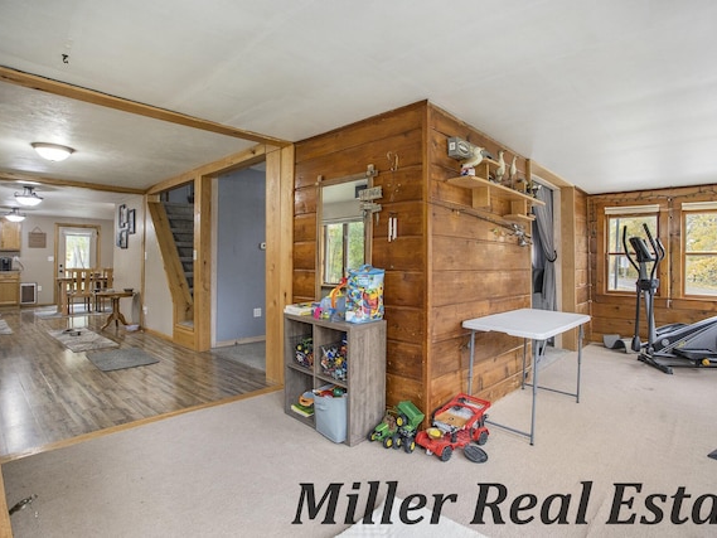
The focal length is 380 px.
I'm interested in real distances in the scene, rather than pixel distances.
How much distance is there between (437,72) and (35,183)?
6154 mm

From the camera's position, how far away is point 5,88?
8.63ft

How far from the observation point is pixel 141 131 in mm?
3503

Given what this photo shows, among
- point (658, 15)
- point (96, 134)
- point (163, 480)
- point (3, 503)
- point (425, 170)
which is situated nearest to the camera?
point (3, 503)

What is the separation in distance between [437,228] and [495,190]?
764 millimetres

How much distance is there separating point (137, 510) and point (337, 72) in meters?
2.43

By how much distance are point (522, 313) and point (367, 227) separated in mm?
1574

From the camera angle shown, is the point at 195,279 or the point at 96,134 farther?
the point at 195,279

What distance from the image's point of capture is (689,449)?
2.34 metres

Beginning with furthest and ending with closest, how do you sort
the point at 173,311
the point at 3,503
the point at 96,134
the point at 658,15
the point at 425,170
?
the point at 173,311 > the point at 96,134 > the point at 425,170 > the point at 658,15 > the point at 3,503

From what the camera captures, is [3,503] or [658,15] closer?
[3,503]

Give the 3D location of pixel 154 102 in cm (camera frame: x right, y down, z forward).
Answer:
(-136, -111, 262)

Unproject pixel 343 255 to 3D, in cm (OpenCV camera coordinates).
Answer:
(-12, -11, 307)

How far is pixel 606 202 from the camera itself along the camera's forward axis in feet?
18.5

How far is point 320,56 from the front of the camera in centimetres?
198

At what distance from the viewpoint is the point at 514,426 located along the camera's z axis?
2.69 m

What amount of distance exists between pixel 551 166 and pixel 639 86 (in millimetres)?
1979

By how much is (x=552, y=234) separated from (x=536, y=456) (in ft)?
11.9

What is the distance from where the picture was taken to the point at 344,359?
8.52ft

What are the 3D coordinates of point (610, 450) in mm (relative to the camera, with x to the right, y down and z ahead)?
(1581, 1136, 2333)

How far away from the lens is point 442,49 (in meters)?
1.90

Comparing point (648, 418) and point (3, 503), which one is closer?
point (3, 503)

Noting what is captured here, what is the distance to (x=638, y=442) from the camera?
2.43 m
